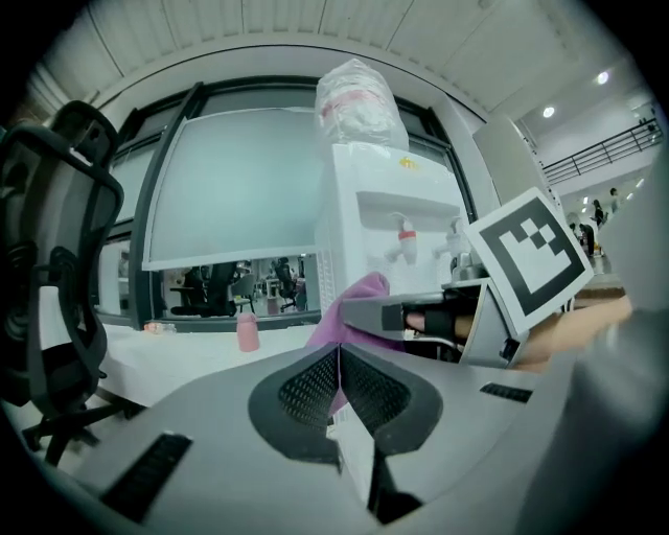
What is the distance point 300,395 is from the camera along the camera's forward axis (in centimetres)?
6.3

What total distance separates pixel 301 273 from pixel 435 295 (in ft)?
3.121

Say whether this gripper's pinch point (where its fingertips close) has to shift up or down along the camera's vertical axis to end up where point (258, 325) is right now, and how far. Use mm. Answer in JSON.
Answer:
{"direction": "down", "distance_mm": 236}

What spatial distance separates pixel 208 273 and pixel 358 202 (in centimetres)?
148.0

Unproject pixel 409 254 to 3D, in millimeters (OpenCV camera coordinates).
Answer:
(102, -17, 207)

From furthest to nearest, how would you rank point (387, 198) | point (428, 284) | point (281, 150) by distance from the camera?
point (281, 150) → point (428, 284) → point (387, 198)

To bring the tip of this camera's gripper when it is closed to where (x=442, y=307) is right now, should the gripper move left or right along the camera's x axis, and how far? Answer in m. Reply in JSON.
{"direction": "right", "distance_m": 0.061}

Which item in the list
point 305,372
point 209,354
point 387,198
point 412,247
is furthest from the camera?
point 209,354

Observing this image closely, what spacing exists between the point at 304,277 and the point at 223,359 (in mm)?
643

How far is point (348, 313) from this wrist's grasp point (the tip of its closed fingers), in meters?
0.037

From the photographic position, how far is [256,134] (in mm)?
840

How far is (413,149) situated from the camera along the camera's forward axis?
3.791ft

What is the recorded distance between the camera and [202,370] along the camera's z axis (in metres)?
0.376

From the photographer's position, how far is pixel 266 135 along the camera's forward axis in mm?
856

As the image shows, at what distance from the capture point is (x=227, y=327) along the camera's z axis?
66.6cm

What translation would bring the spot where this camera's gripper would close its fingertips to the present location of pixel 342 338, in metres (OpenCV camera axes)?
(-0.002, 0.018, 0.039)

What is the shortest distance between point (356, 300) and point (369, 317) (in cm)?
2.0

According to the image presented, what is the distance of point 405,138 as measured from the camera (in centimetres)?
32.7

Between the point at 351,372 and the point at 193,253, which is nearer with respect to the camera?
the point at 351,372

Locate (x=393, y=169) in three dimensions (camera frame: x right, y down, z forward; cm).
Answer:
(9.5, -16.0, 22.8)

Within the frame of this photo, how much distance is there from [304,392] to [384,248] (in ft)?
0.742

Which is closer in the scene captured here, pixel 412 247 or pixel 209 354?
pixel 412 247

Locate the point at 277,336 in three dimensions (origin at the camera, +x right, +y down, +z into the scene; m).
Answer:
(-0.250, 0.302, 0.620)

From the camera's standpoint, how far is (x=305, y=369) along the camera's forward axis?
69 millimetres

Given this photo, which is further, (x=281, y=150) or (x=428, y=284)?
(x=281, y=150)

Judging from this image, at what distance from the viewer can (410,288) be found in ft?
0.838

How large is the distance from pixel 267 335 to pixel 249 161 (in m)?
1.027
